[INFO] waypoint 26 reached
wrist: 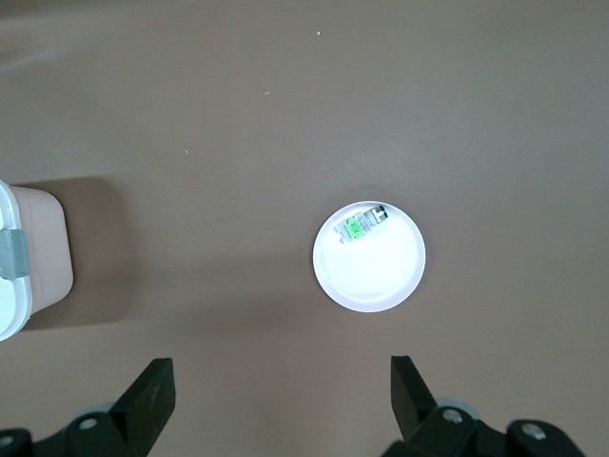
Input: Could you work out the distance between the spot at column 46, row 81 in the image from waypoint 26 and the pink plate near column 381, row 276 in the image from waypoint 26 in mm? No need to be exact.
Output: 660 mm
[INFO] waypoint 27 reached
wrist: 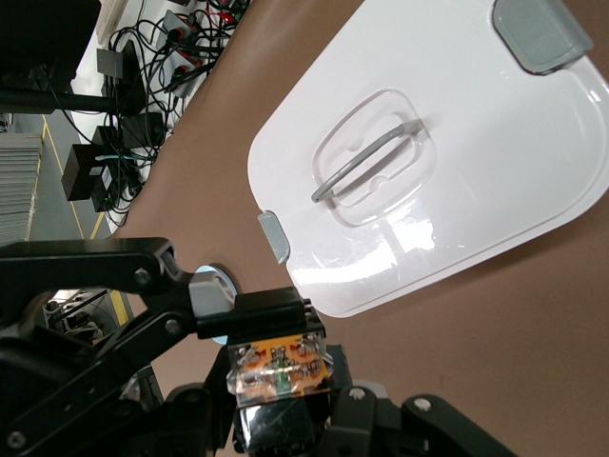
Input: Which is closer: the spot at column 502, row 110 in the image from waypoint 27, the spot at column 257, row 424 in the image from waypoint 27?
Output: The spot at column 257, row 424 in the image from waypoint 27
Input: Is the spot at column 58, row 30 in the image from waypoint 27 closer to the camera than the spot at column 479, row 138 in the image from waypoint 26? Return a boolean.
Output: False
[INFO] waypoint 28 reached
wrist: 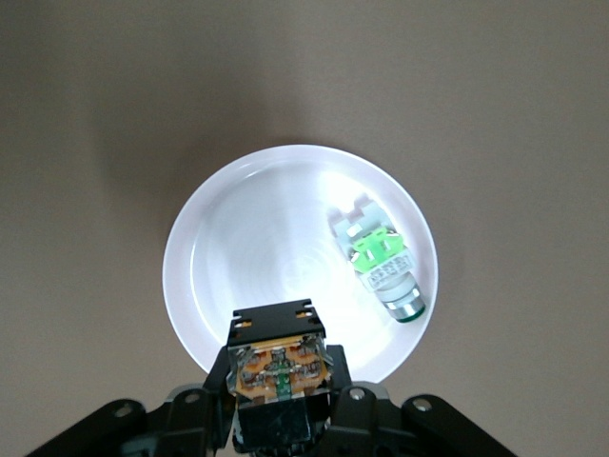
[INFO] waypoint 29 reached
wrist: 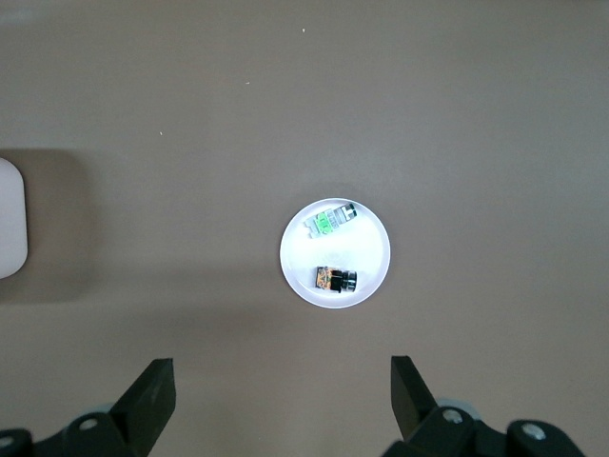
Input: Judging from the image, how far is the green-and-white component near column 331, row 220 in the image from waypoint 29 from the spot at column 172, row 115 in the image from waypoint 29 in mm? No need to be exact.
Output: 317 mm
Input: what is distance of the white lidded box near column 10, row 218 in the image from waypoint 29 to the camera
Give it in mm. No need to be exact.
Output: 560 mm
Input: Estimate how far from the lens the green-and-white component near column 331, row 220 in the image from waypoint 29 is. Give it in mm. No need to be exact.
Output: 598 mm
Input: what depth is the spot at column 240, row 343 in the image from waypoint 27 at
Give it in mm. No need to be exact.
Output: 127 mm
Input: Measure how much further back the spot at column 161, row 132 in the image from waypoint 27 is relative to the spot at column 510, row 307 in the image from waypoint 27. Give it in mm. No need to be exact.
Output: 511 mm
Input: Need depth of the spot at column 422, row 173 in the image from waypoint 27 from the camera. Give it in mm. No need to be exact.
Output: 305 mm
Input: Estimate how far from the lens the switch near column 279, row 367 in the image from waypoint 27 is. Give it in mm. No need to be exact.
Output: 123 mm
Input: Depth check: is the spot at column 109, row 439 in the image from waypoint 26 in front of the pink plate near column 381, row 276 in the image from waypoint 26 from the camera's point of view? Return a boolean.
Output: True
